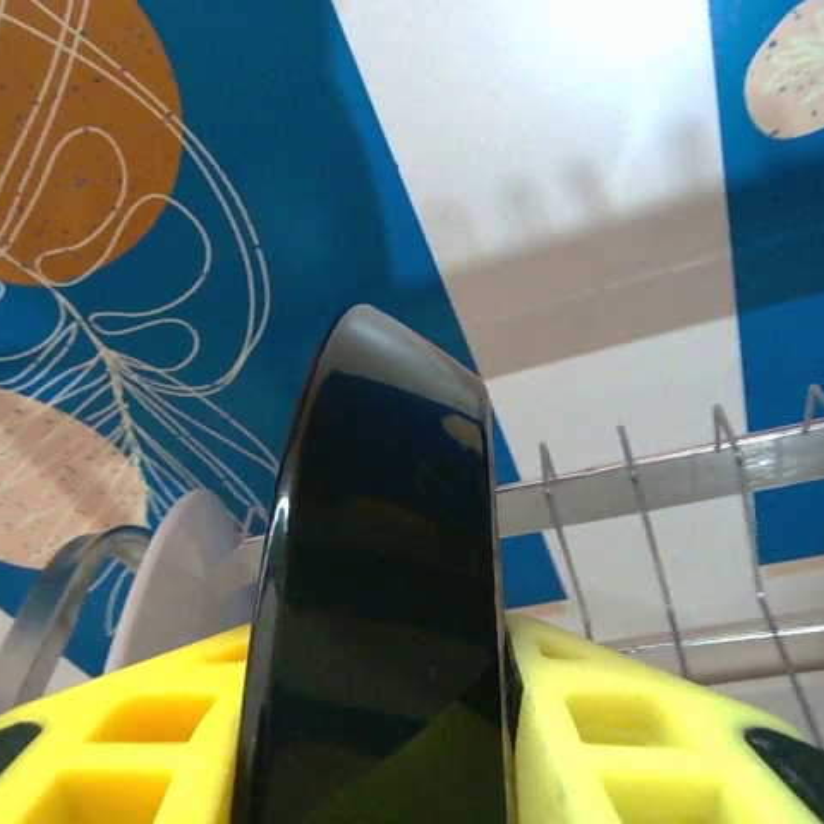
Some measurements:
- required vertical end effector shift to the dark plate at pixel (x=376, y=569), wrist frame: up: 2.2 cm
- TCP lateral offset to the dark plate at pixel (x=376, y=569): left: 0.2 cm
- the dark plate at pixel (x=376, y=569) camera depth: 7.6 cm
